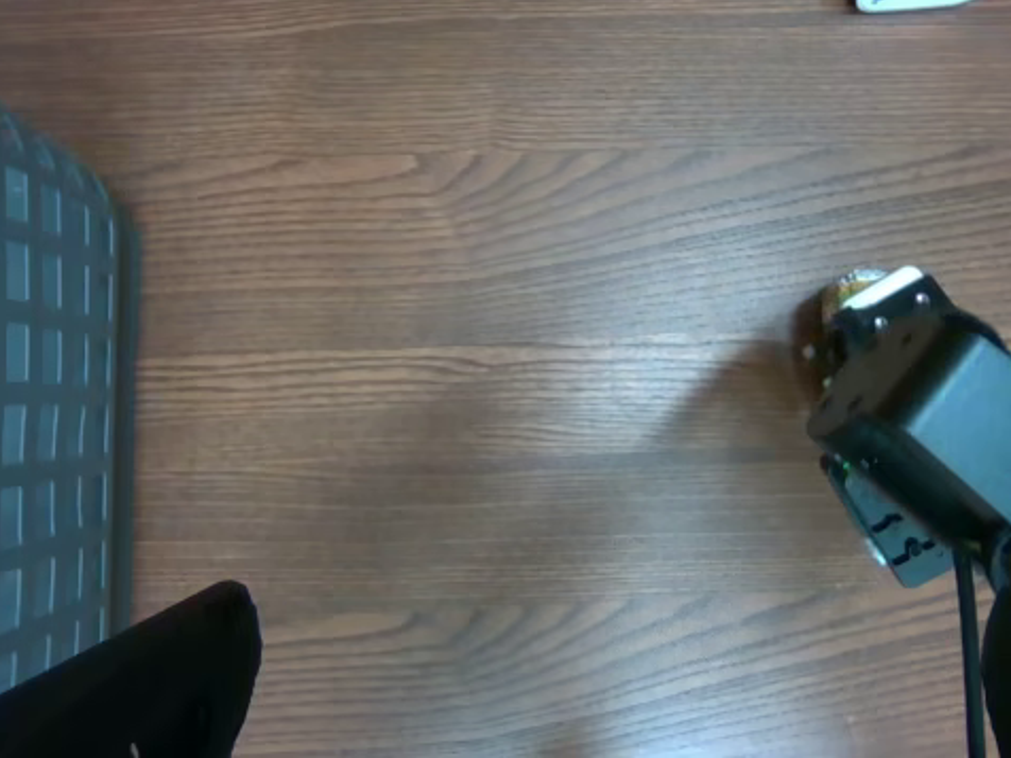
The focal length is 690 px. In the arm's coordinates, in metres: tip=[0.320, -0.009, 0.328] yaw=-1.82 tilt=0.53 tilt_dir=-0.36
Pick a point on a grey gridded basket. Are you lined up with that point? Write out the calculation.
Grey gridded basket: at (32, 245)
Spot straight below the gripper: (570, 469)
Offset right in the image ≈ -0.261 m
Offset up in the image ≈ 0.111 m
Image right, in the arm's axes = (cos(yaw), sin(yaw)) = (cos(-1.82), sin(-1.82)) = (-0.247, -0.969)
Image up, in the arm's axes = (-sin(yaw), cos(yaw)) = (0.969, -0.247)
Move = offset right × image right + offset up × image up = -0.261 × (-0.247, -0.969) + 0.111 × (0.969, -0.247) = (0.172, 0.225) m
New position = tip + move = (0.320, -0.009) + (0.172, 0.225) = (0.492, 0.216) m
Length of the move = √(0.172² + 0.225²) = 0.283 m
Lined up (within 0.02 m)? 0.283 ≥ 0.02, so no
